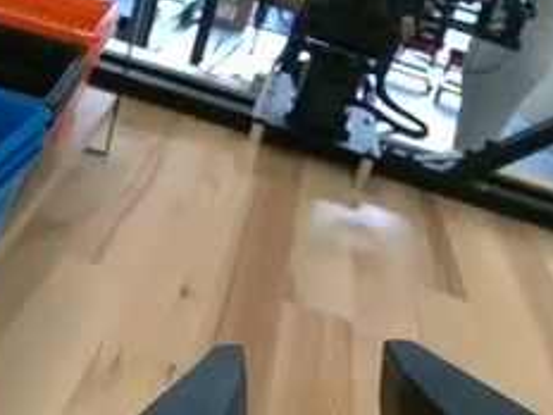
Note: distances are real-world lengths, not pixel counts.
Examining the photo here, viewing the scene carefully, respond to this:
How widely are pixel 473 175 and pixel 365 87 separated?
0.137 meters

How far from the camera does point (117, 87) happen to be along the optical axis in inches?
29.63

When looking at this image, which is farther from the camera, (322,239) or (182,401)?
(322,239)

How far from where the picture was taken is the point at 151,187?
1.870ft

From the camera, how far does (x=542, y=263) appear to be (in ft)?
2.212

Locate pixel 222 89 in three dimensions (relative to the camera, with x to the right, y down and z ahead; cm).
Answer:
(-5.6, -12.0, 79.8)

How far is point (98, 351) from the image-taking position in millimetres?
371

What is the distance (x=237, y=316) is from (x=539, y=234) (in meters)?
0.410

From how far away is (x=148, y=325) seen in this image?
0.406 m

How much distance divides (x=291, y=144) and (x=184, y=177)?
0.577ft

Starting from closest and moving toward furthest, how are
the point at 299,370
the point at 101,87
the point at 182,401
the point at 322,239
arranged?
the point at 182,401 → the point at 299,370 → the point at 322,239 → the point at 101,87

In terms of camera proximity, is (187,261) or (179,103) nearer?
(187,261)

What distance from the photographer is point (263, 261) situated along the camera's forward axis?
0.515 metres

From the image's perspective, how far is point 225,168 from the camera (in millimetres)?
653

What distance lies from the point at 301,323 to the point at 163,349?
0.100m

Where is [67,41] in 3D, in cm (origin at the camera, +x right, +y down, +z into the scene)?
(-11.8, -9.3, 43.5)

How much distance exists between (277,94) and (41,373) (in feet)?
1.580

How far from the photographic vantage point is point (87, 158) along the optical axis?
0.581 meters

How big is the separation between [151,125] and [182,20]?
82.84 inches

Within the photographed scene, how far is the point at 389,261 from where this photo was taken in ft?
1.902

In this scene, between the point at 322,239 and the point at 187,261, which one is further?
the point at 322,239

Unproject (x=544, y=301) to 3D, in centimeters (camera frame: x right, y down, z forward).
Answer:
(20.5, 7.3, 60.0)

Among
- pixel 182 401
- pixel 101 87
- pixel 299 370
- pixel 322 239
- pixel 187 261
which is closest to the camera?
pixel 182 401
